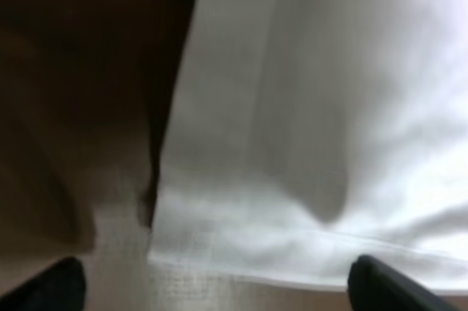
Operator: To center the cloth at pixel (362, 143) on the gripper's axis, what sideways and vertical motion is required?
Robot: 0.049 meters right and 0.024 meters up
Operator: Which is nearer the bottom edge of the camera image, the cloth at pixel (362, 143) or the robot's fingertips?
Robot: the robot's fingertips
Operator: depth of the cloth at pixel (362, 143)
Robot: 0.115 meters
